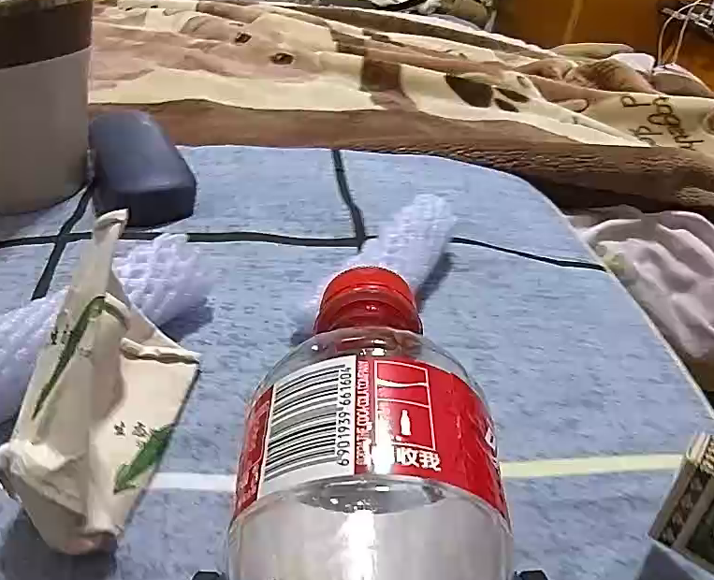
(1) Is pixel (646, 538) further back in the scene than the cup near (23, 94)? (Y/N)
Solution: N
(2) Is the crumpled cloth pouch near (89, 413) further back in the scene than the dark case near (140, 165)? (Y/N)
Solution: N
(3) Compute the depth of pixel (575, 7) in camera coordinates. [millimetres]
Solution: ~1775 millimetres
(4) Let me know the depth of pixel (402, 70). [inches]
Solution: ~34.5 inches
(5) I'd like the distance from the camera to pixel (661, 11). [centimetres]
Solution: ~171.4 centimetres
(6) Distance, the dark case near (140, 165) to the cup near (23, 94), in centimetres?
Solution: ~8.6 centimetres
